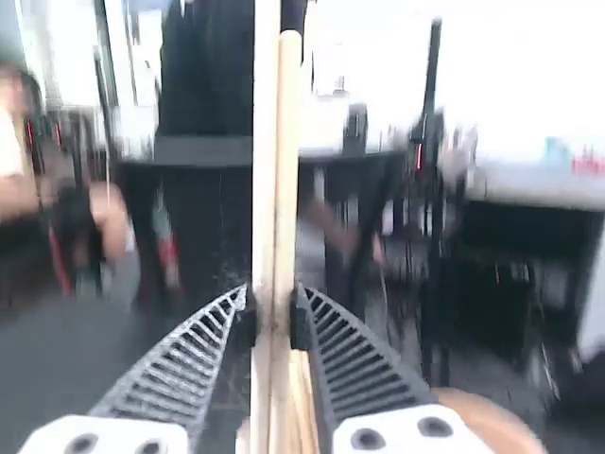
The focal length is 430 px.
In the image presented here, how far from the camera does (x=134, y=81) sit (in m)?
2.55

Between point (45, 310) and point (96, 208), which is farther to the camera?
point (96, 208)

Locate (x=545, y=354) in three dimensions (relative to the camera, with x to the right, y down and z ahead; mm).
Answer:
(866, 471, 1588)

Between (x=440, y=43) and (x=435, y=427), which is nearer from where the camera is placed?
(x=435, y=427)

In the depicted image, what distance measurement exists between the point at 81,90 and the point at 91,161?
85.7 centimetres

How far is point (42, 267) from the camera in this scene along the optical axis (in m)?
1.86

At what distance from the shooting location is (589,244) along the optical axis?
1457mm

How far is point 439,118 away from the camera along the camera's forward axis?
1.12 meters

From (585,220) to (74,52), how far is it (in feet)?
9.05

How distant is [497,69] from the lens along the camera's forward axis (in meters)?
1.71

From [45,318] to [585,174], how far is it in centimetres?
166.3

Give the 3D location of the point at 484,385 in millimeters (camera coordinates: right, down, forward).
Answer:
(585, 538, 1456)

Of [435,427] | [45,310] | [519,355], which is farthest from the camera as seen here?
[519,355]

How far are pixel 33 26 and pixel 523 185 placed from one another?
9.126 ft

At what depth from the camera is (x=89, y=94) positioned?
2576mm

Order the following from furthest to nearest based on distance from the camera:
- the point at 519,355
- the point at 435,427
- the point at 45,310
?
1. the point at 519,355
2. the point at 45,310
3. the point at 435,427

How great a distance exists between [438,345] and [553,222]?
57.6cm

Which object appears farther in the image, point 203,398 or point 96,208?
point 96,208

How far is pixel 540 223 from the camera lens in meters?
1.47

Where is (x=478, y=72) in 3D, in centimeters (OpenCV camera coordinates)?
(67.6, -63.0, 174.1)

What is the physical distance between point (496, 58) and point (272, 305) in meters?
1.87

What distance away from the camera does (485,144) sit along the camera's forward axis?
178.4 centimetres

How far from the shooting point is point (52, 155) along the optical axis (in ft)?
6.17
